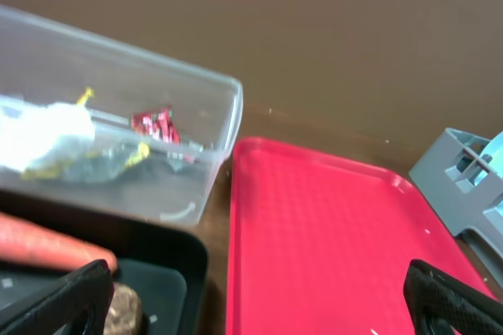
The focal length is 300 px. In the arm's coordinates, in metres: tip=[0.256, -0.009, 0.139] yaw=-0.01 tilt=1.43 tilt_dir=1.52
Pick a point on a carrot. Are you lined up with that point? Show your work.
Carrot: pixel (3, 237)
Where the gripper would land if it went straight down: below the picture
Error right in the picture ≈ -0.148 m
Error up in the picture ≈ 0.083 m
Picture right, in the arm's axes = (cos(yaw), sin(yaw)) = (cos(-0.01), sin(-0.01)) = (1.000, -0.010)
Picture up, in the arm's axes = (-sin(yaw), cos(yaw)) = (0.010, 1.000)
Move = error right × picture right + error up × picture up = -0.148 × (1.000, -0.010) + 0.083 × (0.010, 1.000) = (-0.147, 0.084) m
Goal = tip + move = (0.256, -0.009) + (-0.147, 0.084) = (0.109, 0.075) m
Distance to move = √((-0.147)² + 0.084²) = 0.169 m
Lined up (within 0.02 m)? 0.169 ≥ 0.02, so no
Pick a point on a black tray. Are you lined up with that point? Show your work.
Black tray: pixel (160, 252)
Where the gripper would land if it went straight down: below the picture
Error right in the picture ≈ -0.045 m
Error up in the picture ≈ 0.106 m
Picture right, in the arm's axes = (cos(yaw), sin(yaw)) = (cos(-0.01), sin(-0.01)) = (1.000, -0.010)
Picture up, in the arm's axes = (-sin(yaw), cos(yaw)) = (0.010, 1.000)
Move = error right × picture right + error up × picture up = -0.045 × (1.000, -0.010) + 0.106 × (0.010, 1.000) = (-0.044, 0.106) m
Goal = tip + move = (0.256, -0.009) + (-0.044, 0.106) = (0.212, 0.097) m
Distance to move = √((-0.044)² + 0.106²) = 0.115 m
Lined up (within 0.02 m)? 0.115 ≥ 0.02, so no
